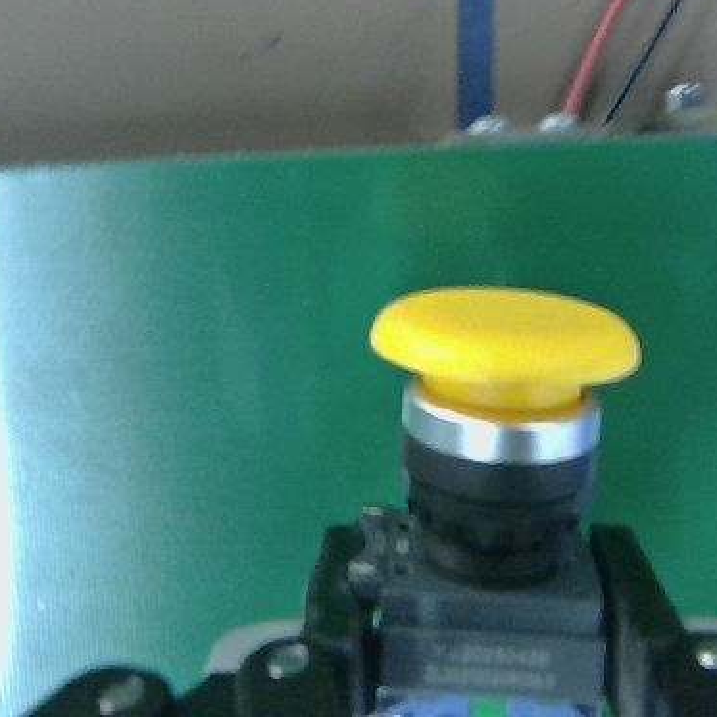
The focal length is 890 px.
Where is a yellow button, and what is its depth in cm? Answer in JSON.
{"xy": [494, 352], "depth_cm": 13.3}
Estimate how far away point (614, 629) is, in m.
0.133
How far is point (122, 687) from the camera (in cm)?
10.4
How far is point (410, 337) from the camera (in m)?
0.139
